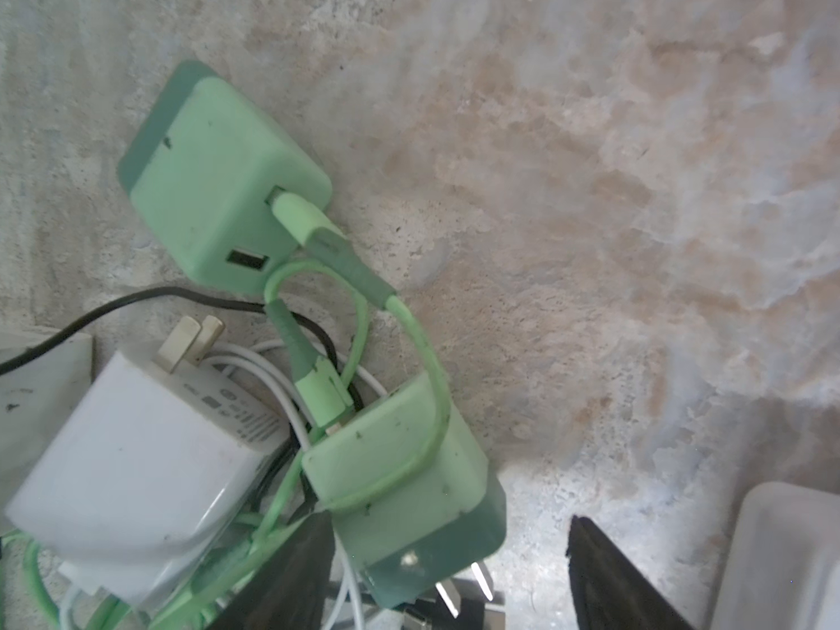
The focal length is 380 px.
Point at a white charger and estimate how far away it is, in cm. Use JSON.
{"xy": [151, 470], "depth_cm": 10.5}
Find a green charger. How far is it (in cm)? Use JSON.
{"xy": [401, 482], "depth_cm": 9.9}
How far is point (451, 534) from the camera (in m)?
0.099
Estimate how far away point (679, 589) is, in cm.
11.6
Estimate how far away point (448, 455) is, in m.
0.097
